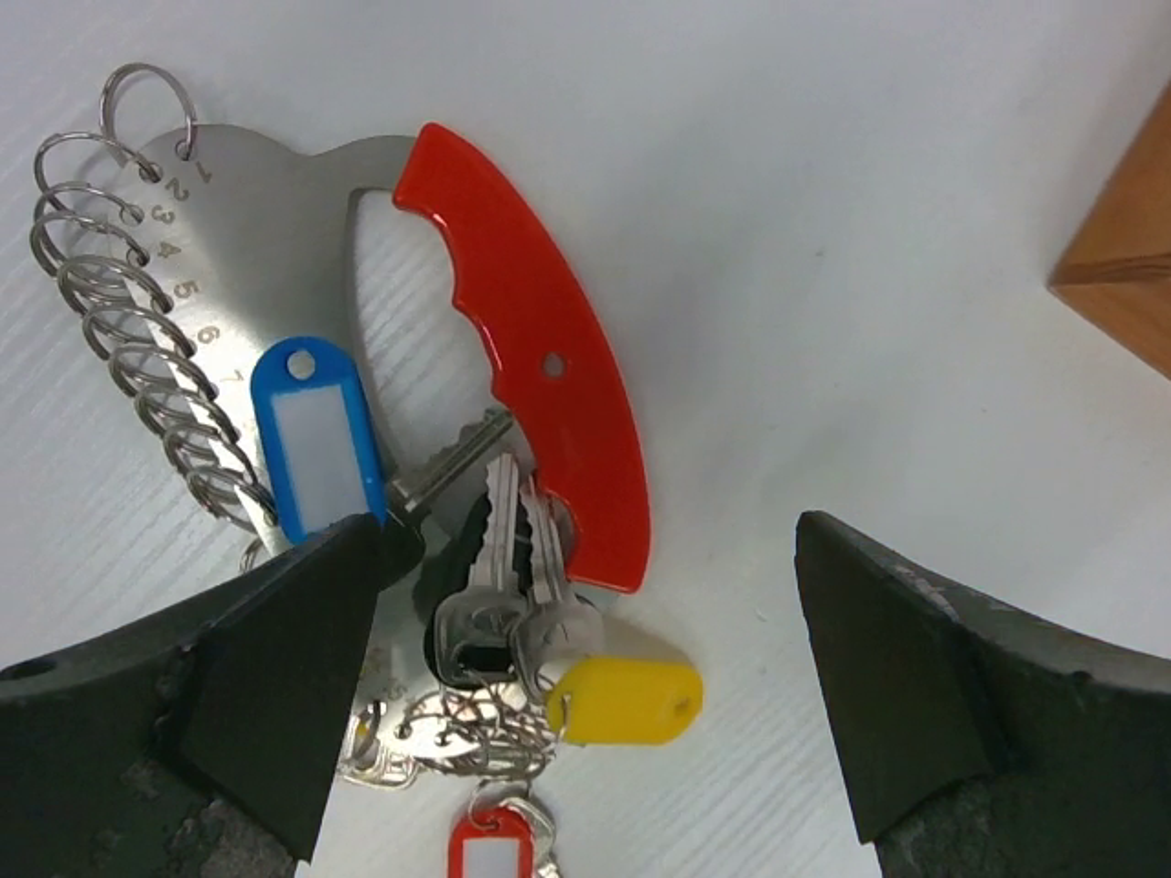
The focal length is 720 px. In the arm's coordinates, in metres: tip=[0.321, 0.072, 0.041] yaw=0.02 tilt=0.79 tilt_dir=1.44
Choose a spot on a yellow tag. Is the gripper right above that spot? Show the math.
Yellow tag: pixel (624, 699)
Going straight down, the gripper lands at: (573, 510)
Error right in the image: about 0.011 m
Error up in the image: about -0.045 m
Image right, in the arm's axes = (cos(yaw), sin(yaw)) = (cos(0.02), sin(0.02)) = (1.000, 0.020)
Image up, in the arm's axes = (-sin(yaw), cos(yaw)) = (-0.020, 1.000)
Move = error right * image right + error up * image up = 0.011 * (1.000, 0.020) + (-0.045) * (-0.020, 1.000) = (0.012, -0.045) m
New position = tip + move = (0.321, 0.072) + (0.012, -0.045) = (0.333, 0.027) m
Length of the move = sqrt(0.012^2 + (-0.045)^2) = 0.047 m
Lined up (within 0.02 m)? 0.047 >= 0.02, so no
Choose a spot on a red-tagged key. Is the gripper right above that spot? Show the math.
Red-tagged key: pixel (489, 845)
Going straight down, the gripper lands at: (573, 510)
Error right in the image: about -0.022 m
Error up in the image: about -0.088 m
Image right, in the arm's axes = (cos(yaw), sin(yaw)) = (cos(0.02), sin(0.02)) = (1.000, 0.020)
Image up, in the arm's axes = (-sin(yaw), cos(yaw)) = (-0.020, 1.000)
Move = error right * image right + error up * image up = -0.022 * (1.000, 0.020) + (-0.088) * (-0.020, 1.000) = (-0.020, -0.088) m
New position = tip + move = (0.321, 0.072) + (-0.020, -0.088) = (0.301, -0.016) m
Length of the move = sqrt((-0.020)^2 + (-0.088)^2) = 0.090 m
Lined up (within 0.02 m)? 0.090 >= 0.02, so no
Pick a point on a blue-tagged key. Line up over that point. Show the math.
Blue-tagged key: pixel (315, 425)
Going straight down, the gripper lands at: (573, 510)
Error right in the image: about -0.057 m
Error up in the image: about 0.022 m
Image right, in the arm's axes = (cos(yaw), sin(yaw)) = (cos(0.02), sin(0.02)) = (1.000, 0.020)
Image up, in the arm's axes = (-sin(yaw), cos(yaw)) = (-0.020, 1.000)
Move = error right * image right + error up * image up = -0.057 * (1.000, 0.020) + 0.022 * (-0.020, 1.000) = (-0.057, 0.021) m
New position = tip + move = (0.321, 0.072) + (-0.057, 0.021) = (0.264, 0.093) m
Length of the move = sqrt((-0.057)^2 + 0.021^2) = 0.061 m
Lined up to begin with (within 0.02 m)? 0.061 >= 0.02, so no
